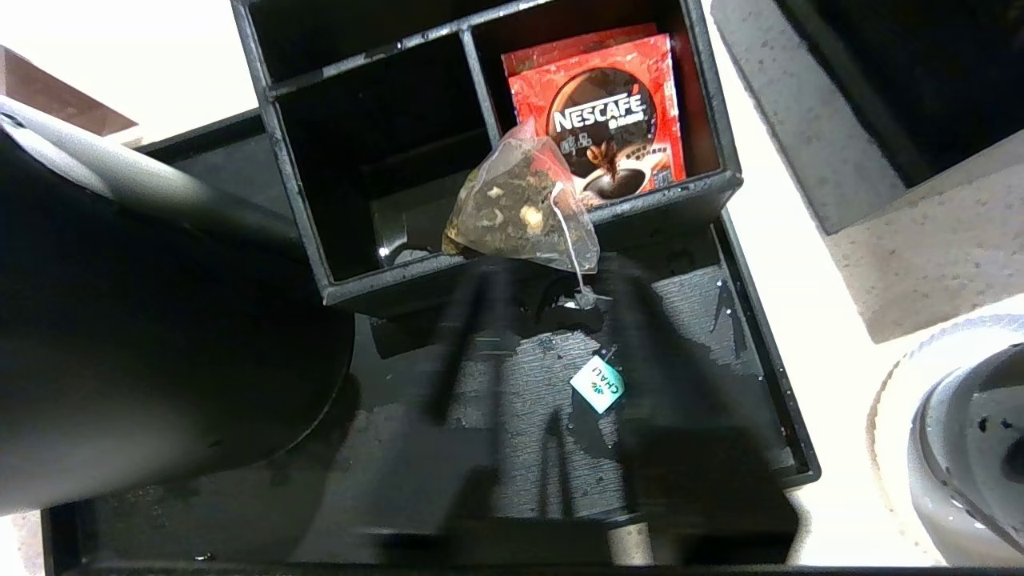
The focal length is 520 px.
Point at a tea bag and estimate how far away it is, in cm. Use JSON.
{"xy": [517, 218], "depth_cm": 17.5}
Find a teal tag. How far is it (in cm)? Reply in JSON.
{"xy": [598, 385], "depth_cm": 23.1}
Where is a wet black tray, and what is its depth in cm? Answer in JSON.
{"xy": [268, 513], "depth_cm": 24.5}
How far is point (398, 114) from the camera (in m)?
0.224
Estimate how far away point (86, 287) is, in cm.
12.6
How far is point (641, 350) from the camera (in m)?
0.233
